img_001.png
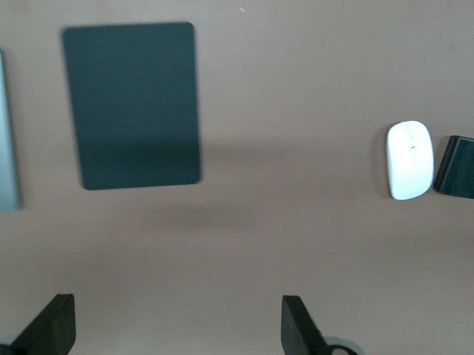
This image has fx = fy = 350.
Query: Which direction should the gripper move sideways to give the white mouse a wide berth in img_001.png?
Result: Left.
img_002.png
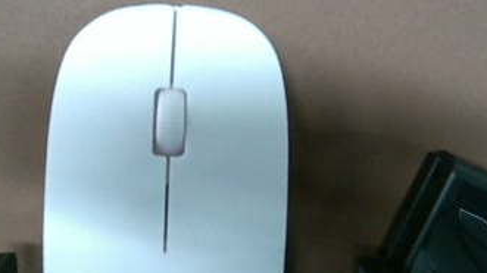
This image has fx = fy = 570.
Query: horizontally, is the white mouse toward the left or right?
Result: Left.
